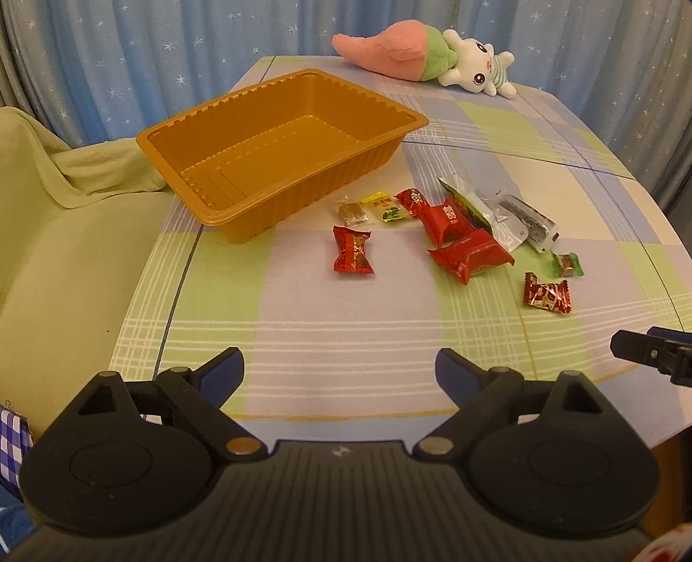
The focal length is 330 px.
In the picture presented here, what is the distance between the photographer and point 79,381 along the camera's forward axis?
50.2cm

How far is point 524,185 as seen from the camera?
38.3cm

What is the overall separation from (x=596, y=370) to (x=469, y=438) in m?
0.269

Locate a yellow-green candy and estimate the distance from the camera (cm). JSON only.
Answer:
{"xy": [384, 208], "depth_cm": 31.3}

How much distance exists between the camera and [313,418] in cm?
20.6

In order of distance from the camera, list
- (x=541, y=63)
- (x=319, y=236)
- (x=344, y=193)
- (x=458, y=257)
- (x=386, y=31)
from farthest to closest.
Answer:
(x=541, y=63)
(x=386, y=31)
(x=344, y=193)
(x=319, y=236)
(x=458, y=257)

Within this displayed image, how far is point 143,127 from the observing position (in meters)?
0.841

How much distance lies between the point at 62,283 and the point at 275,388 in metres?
0.813

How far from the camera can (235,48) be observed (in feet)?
2.196

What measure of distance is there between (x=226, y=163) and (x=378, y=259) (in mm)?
224

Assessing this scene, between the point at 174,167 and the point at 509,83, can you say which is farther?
the point at 509,83

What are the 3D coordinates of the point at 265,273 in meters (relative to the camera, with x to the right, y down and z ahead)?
(-0.069, -0.007, 0.274)

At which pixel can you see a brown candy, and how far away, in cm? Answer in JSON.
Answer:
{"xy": [351, 213], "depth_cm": 30.8}

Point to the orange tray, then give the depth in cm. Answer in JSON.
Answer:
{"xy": [243, 213], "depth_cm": 22.8}

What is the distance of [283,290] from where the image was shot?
0.871 feet

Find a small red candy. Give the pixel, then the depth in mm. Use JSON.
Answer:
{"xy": [352, 256], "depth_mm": 272}

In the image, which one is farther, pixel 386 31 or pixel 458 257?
pixel 386 31

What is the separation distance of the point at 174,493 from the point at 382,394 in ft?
0.622

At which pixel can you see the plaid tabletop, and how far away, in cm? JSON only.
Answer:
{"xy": [304, 301], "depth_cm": 26.1}

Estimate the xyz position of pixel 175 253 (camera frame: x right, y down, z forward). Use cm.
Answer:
(-16.1, -2.6, 28.0)

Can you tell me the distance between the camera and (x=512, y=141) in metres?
0.453

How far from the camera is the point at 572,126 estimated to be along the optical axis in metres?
0.551
